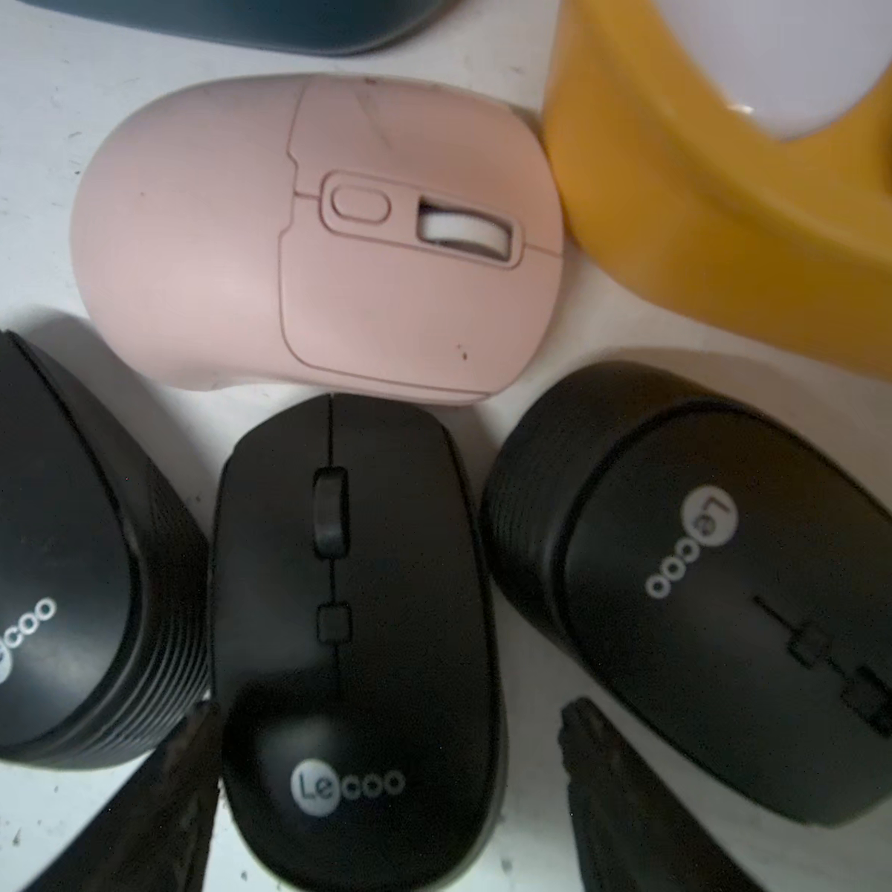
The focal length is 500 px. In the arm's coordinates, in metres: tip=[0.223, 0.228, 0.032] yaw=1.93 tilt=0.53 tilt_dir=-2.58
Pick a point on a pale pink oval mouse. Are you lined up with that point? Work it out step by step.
Pale pink oval mouse: at (320, 239)
Spot straight below the gripper: (398, 725)
Offset right in the image ≈ -0.014 m
Offset up in the image ≈ 0.083 m
Image right, in the arm's axes = (cos(yaw), sin(yaw)) = (cos(1.93), sin(1.93)) = (-0.352, 0.936)
Image up, in the arm's axes = (-sin(yaw), cos(yaw)) = (-0.936, -0.352)
Move = offset right × image right + offset up × image up = -0.014 × (-0.352, 0.936) + 0.083 × (-0.936, -0.352) = (-0.073, -0.042) m
New position = tip + move = (0.223, 0.228) + (-0.073, -0.042) = (0.150, 0.186) m
Distance to move = √((-0.073)² + (-0.042)²) = 0.084 m
Lined up (within 0.02 m)? 0.084 ≥ 0.02, so no
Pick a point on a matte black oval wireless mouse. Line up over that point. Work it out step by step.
Matte black oval wireless mouse: at (349, 586)
Spot straight below the gripper: (398, 725)
Offset right in the image ≈ -0.010 m
Offset up in the image ≈ 0.024 m
Image right, in the arm's axes = (cos(yaw), sin(yaw)) = (cos(1.93), sin(1.93)) = (-0.352, 0.936)
Image up, in the arm's axes = (-sin(yaw), cos(yaw)) = (-0.936, -0.352)
Move = offset right × image right + offset up × image up = -0.010 × (-0.352, 0.936) + 0.024 × (-0.936, -0.352) = (-0.019, -0.018) m
New position = tip + move = (0.223, 0.228) + (-0.019, -0.018) = (0.204, 0.210) m
Distance to move = √((-0.019)² + (-0.018)²) = 0.026 m
Lined up already (within 0.02 m)? 0.026 ≥ 0.02, so no
